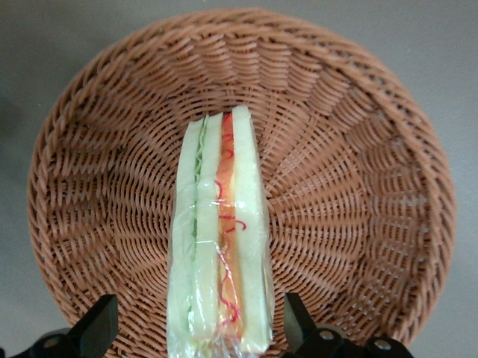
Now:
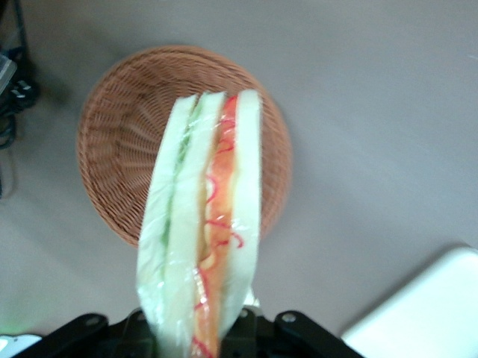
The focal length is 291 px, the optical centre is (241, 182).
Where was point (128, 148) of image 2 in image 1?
[123, 207]
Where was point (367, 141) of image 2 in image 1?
out of view
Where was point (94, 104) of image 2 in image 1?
[55, 135]
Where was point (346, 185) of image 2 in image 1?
out of view
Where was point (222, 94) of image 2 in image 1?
moved
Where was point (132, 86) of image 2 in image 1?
[128, 97]
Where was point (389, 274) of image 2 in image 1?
out of view
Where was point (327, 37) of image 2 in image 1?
out of view
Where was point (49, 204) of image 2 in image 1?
out of view
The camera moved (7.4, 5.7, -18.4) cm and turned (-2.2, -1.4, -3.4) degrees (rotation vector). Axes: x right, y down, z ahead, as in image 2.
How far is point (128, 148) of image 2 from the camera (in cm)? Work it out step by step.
Match in image 1: (123, 207)
Lens distortion: small
Corrected for the turn = (123, 207) rotated by (2.2, 1.4, 3.4) degrees = (131, 189)
Disparity in y = 189 - 148 = 41 px
Pixels from centre = 189 - 182 = 7 px
Depth = (focal length × move down - pixels from centre × move ahead) / disparity = (291 × 5.7 - 7 × (-18.4)) / 41 = (1658.7 - (-128.8)) / 41 = 1787.5 / 41 = 43.6 cm
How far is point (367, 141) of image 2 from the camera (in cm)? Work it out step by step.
Match in image 1: out of view, so can't triangulate
Estimated depth ≈ 39.2 cm
